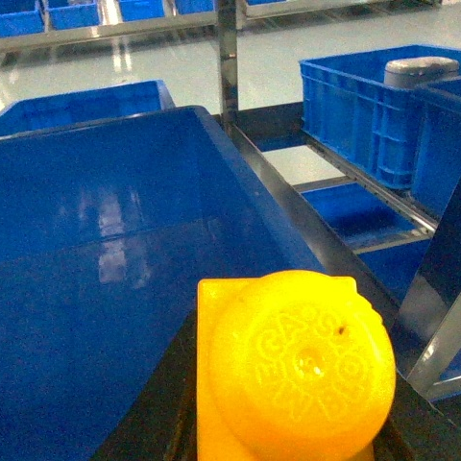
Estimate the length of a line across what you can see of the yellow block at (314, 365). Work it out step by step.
True span ≈ 3.5 cm
Endpoints: (198, 365), (394, 365)
Apparent span = 394 - 198 = 196 px
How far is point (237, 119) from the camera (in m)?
0.939
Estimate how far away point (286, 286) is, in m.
0.066
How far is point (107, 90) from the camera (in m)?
0.867
